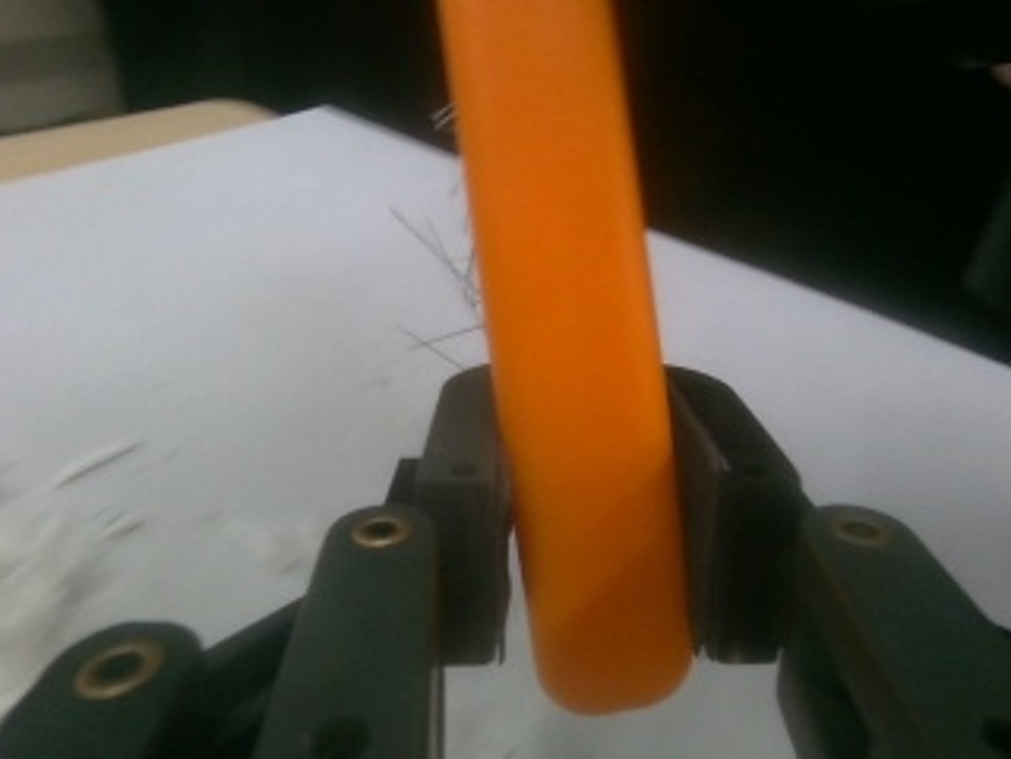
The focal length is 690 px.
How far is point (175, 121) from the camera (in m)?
0.487
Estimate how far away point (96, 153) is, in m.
0.423
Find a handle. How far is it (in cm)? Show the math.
Location: (563, 317)
Edge pixels: (491, 361), (659, 337)
Apparent span = sqrt((659 - 491)^2 + (361 - 337)^2) = 170 px
Actual span: about 2.1 cm
Depth = focal length * actual span / apparent span = 690 * 2.1 / 170 = 8.5 cm
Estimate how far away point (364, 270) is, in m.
0.336
